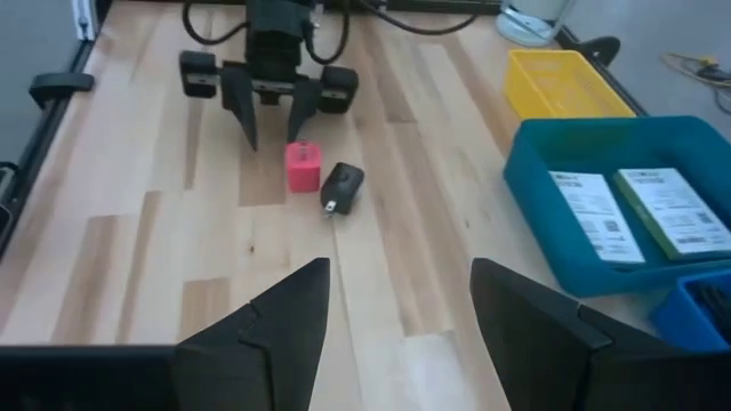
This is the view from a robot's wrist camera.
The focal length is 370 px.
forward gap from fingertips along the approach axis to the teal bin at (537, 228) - 10 inches
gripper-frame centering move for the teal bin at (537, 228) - right: 6 inches and down: 4 inches
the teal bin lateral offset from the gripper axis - right: 6 inches
